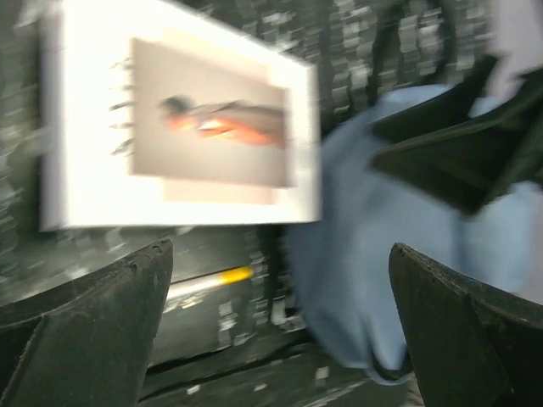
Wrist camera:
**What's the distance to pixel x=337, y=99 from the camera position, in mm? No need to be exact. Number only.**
453

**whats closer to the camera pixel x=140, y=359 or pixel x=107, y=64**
pixel x=140, y=359

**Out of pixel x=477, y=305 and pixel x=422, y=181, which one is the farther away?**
pixel x=422, y=181

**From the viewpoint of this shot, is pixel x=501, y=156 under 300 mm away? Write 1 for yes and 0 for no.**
1

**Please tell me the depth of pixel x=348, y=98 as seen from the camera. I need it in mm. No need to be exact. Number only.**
464

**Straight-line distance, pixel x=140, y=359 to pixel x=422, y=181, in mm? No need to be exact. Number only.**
203

